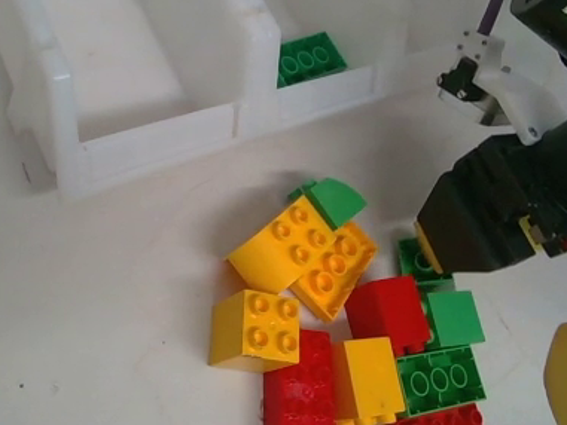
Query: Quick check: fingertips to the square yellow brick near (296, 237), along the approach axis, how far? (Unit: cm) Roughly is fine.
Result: 19 centimeters
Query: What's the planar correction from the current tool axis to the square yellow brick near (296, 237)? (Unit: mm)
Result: right: 26 millimeters / down: 112 millimeters
